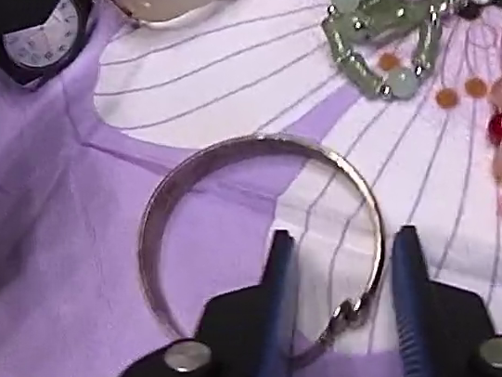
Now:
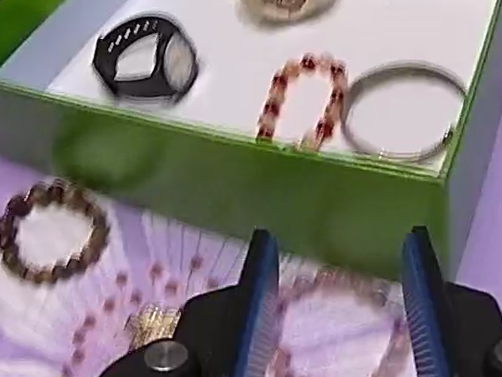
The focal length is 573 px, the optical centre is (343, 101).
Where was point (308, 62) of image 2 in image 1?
out of view
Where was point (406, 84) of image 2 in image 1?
out of view
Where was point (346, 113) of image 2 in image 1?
out of view
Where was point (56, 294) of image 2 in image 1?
out of view
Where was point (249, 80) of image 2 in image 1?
out of view
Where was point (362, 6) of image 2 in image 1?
out of view
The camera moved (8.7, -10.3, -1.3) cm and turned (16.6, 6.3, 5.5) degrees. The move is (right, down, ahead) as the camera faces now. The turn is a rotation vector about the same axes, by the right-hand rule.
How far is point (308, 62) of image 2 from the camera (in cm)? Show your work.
Match in image 1: out of view, so can't triangulate
Depth by eye ≈ 30.4 cm
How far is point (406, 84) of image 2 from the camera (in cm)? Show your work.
Match in image 1: out of view, so can't triangulate
Depth by eye ≈ 28.2 cm
